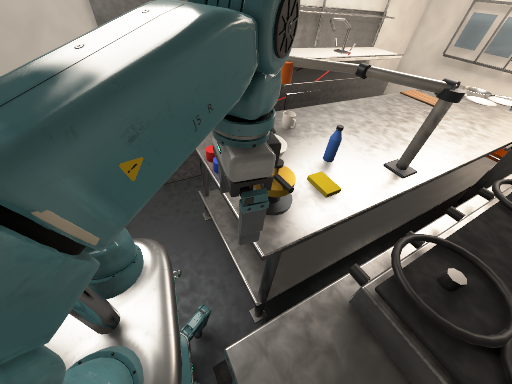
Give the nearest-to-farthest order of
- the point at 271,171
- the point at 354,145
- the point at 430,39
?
the point at 271,171 < the point at 354,145 < the point at 430,39

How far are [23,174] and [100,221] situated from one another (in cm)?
2.9

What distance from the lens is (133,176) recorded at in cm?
9.8

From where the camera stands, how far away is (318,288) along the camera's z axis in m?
1.556

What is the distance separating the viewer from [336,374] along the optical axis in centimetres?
49.7

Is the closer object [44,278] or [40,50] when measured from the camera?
[44,278]

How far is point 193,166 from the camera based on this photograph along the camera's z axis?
7.896 ft

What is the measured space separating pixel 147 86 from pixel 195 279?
63.93 inches

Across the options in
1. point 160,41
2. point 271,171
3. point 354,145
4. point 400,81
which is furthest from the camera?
point 354,145

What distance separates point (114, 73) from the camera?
0.083 metres

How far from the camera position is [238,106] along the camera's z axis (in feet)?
0.619

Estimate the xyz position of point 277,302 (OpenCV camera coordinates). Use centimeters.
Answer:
(14.4, 74.2, 146.2)

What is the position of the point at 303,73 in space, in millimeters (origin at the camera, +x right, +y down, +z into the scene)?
(705, -1759, 3232)

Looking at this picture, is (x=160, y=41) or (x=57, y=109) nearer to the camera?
(x=57, y=109)

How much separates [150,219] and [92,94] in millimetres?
1991

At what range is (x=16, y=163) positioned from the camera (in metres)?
0.063

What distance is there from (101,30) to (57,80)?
1.65 inches

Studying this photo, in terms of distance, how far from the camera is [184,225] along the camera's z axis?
1.847 m

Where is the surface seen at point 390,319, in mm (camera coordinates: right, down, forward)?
(309, 293, 501)

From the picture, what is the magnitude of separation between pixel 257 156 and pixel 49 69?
0.154 m

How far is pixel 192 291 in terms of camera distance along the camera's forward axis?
1.465m

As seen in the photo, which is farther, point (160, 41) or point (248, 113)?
point (248, 113)

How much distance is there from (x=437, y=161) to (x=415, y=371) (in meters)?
1.247
